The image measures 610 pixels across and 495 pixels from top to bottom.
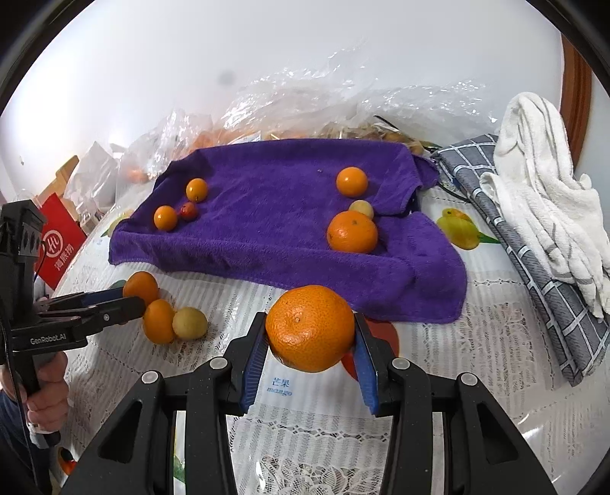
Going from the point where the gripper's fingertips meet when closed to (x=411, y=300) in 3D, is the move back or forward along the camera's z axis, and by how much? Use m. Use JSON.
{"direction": "forward", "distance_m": 0.020}

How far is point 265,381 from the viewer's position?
0.461 feet

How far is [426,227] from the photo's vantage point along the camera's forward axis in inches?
6.35

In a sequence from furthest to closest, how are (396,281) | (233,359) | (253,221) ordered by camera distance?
(253,221), (396,281), (233,359)

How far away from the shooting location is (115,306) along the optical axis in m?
0.130

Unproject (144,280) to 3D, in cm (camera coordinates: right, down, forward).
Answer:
(-15.0, 2.0, 17.4)

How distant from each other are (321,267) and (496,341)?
5.94 inches

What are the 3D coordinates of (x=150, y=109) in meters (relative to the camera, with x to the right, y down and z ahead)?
(-0.395, -0.372, 0.392)

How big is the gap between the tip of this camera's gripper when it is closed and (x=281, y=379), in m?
0.049

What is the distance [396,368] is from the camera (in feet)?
0.242

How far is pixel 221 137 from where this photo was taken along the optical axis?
13.27 inches

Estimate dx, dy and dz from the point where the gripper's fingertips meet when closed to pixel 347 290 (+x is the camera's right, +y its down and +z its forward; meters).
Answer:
(0.025, -0.015, 0.034)

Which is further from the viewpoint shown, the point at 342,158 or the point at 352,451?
the point at 342,158

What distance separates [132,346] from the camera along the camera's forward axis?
6.38 inches

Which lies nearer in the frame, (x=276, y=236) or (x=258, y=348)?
(x=258, y=348)

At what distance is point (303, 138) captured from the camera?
0.296 metres

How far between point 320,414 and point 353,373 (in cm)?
3.5

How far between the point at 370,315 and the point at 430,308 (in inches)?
1.74

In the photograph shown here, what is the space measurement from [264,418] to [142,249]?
0.213m

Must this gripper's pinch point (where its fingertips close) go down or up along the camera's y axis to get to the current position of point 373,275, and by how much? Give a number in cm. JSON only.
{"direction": "up", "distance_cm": 2.6}

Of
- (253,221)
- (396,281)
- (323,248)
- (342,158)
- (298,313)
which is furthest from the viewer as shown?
(342,158)

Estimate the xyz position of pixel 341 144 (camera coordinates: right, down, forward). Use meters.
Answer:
(0.042, -0.153, 0.284)

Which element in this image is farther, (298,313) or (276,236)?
(276,236)

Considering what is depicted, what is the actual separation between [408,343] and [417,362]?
0.61 inches

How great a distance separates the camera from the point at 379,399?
0.212 feet

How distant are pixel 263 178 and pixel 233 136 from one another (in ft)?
0.394

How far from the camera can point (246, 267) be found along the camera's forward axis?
18.4 centimetres
